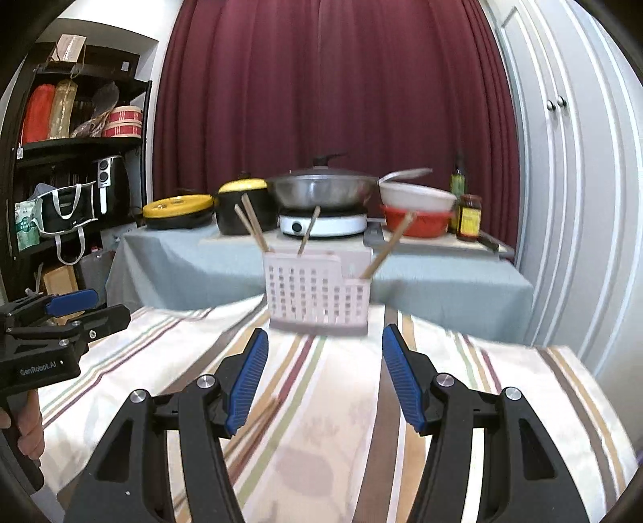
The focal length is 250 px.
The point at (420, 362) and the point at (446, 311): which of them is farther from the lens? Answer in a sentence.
From the camera's viewpoint, the farther of the point at (420, 362) and the point at (446, 311) is the point at (446, 311).
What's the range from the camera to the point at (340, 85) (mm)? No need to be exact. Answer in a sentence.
The point at (340, 85) lies at roughly 826 mm from the camera.
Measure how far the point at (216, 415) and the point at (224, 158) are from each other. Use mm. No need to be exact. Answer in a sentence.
From the point at (216, 415) to the point at (224, 158) it is 1236 mm.
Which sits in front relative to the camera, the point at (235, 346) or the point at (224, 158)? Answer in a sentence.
Of the point at (235, 346) and the point at (224, 158), the lower depth value goes to the point at (235, 346).
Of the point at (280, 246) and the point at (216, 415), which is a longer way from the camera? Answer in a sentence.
Between the point at (280, 246) and the point at (216, 415), the greater distance from the camera belongs to the point at (280, 246).
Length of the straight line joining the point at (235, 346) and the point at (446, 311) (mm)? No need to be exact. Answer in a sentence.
distance from the point at (235, 346) to the point at (446, 311) is roughly 447 mm
